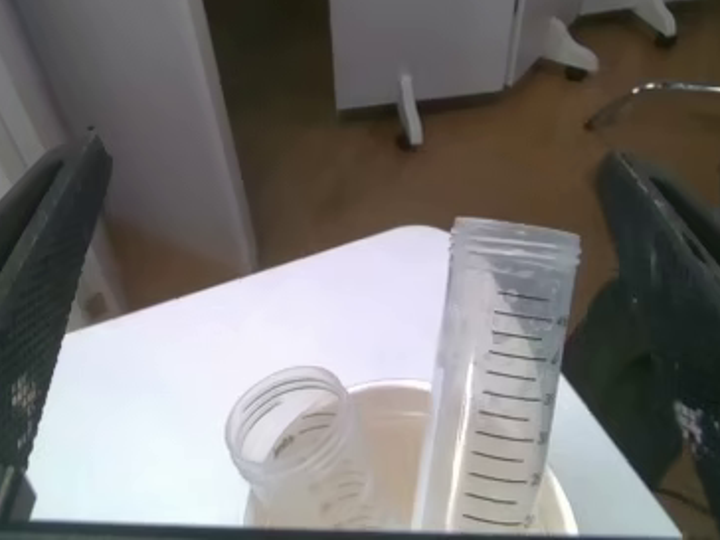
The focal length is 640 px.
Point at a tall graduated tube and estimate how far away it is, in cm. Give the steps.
Position in the image: (511, 392)
Edges: (436, 371), (556, 388)
Apparent span = √((556 − 436)² + (388 − 371)²) = 121 px
Physical span ≈ 2.7 cm
Distance from the camera = focal length × physical span / apparent span = 640 × 2.7 / 121 = 14.3 cm
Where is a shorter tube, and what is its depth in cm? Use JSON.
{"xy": [299, 446], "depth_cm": 16.0}
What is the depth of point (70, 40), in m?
0.982
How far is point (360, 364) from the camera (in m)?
0.280
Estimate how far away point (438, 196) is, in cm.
133.7
